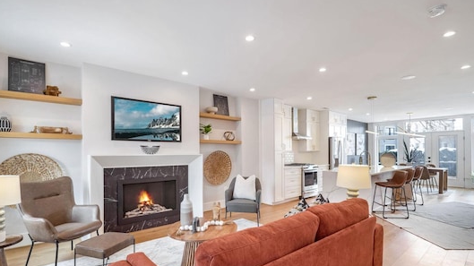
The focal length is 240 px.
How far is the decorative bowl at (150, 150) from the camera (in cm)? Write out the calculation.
Opposite edges: (140, 147), (160, 147)
Physical size ≈ 34.3 cm
Size in the image = 160 - 140 = 20 px
Depth = focal length · physical size / size in the image = 240 · 34.3 / 20 = 411.6 cm
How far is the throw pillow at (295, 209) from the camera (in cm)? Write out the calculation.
Opposite edges: (285, 217), (304, 198)
Physical size ≈ 32.3 cm
Size in the image = √((304 - 285)² + (217 - 198)²) = 27 px
Depth = focal length · physical size / size in the image = 240 · 32.3 / 27 = 287.1 cm
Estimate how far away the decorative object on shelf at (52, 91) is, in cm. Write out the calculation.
Opposite edges: (44, 91), (61, 93)
Physical size ≈ 25.1 cm
Size in the image = √((61 - 44)² + (93 - 91)²) = 17 px
Depth = focal length · physical size / size in the image = 240 · 25.1 / 17 = 354.4 cm
